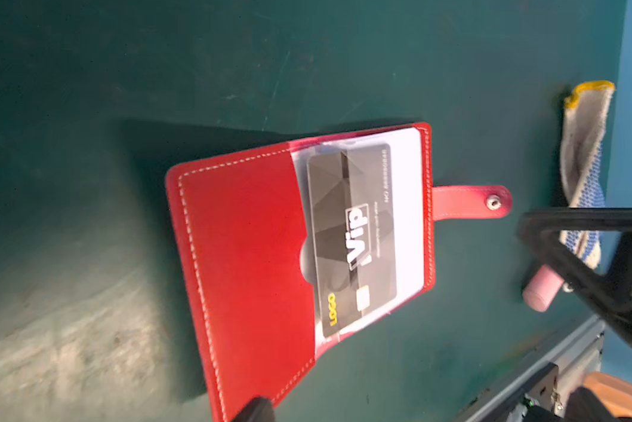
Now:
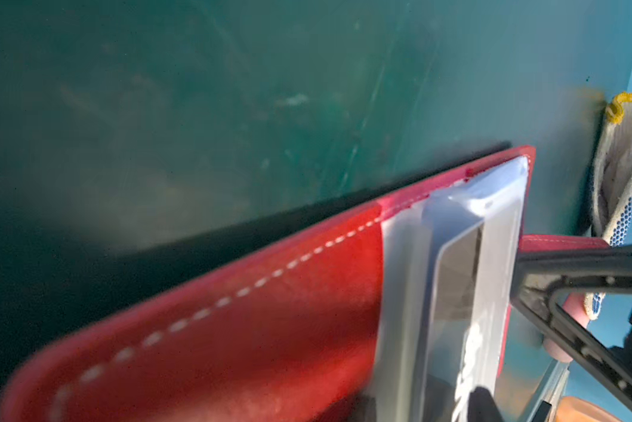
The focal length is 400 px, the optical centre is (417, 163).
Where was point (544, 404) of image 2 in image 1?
[550, 365]
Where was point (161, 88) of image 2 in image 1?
[178, 81]
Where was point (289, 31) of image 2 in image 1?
[225, 58]
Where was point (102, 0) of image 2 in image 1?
[159, 56]
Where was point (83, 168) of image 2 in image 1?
[156, 104]
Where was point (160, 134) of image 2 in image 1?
[179, 95]
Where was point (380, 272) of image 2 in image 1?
[291, 166]
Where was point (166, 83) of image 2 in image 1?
[179, 79]
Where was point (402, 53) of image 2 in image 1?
[292, 63]
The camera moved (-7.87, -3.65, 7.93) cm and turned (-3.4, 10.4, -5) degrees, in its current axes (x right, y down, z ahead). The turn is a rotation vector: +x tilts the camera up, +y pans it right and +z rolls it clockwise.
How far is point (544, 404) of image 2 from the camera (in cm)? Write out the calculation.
Match in image 1: (550, 365)
Lens distortion: small, but non-square pixels can throw off triangulation
Estimated depth ≈ 42.4 cm
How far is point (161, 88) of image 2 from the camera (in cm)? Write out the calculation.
Match in image 1: (178, 81)
Lens distortion: small
Without the rotation = (178, 81) rotated by (3.4, -10.4, 5) degrees = (72, 15)
Disparity in x = 72 − 161 = -89 px
Pixels from centre = 72 − 417 = -345 px
Depth = (focal length × move right − pixels from centre × move ahead) ÷ disparity = (400 × (-7.87) − (-345) × 7.93) ÷ (-89) = (-3148 − (-2735.85)) ÷ (-89) = -412.15 ÷ (-89) = 4.6 cm
